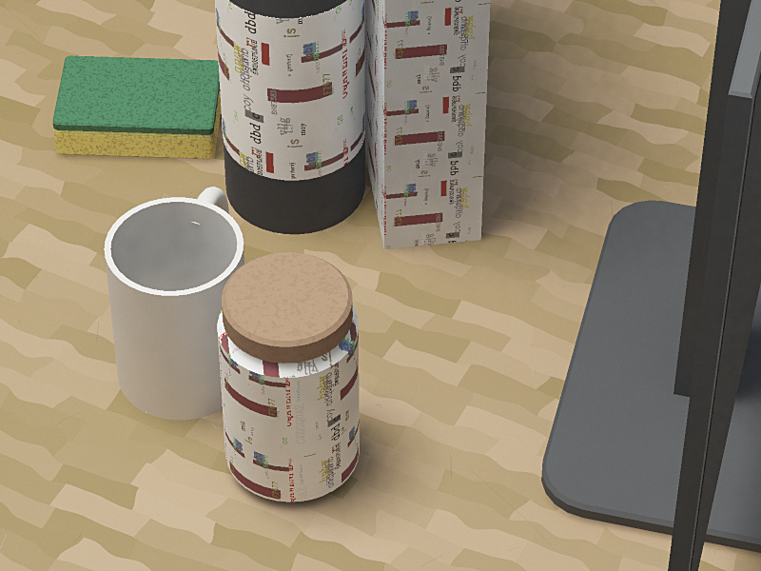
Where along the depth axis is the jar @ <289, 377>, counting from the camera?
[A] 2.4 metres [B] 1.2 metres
B
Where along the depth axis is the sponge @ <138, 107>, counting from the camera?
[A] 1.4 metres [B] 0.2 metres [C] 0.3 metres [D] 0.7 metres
A
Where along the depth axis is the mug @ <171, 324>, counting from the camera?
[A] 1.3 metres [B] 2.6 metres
A
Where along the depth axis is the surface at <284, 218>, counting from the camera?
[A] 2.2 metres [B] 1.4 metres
B
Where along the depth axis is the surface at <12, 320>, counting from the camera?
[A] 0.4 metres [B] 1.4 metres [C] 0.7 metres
B
